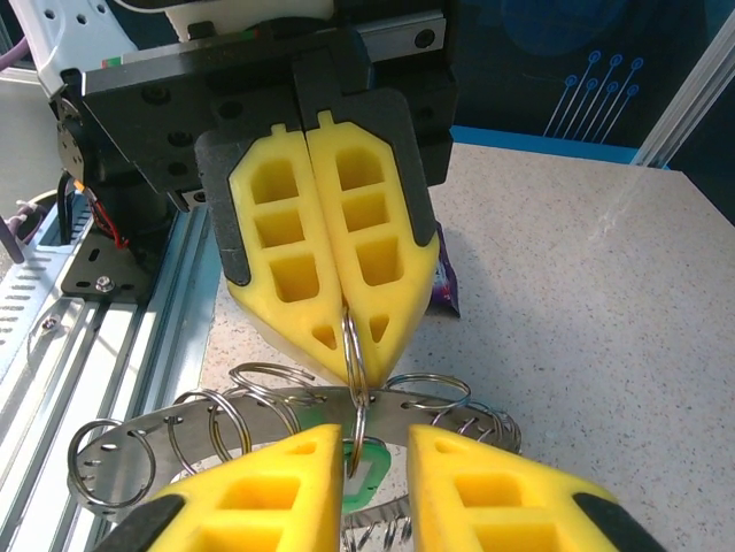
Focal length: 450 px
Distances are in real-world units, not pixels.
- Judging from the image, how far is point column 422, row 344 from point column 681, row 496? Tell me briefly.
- Just about 23.5 centimeters.
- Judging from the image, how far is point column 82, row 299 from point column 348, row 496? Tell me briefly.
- Just about 35.0 centimeters.
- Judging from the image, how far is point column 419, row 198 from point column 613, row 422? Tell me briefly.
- Just about 36.9 centimeters.
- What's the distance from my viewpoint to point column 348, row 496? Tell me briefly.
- The camera is 11.8 centimeters from point column 348, row 496.
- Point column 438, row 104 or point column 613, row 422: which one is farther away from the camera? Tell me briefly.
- The farther one is point column 613, row 422.
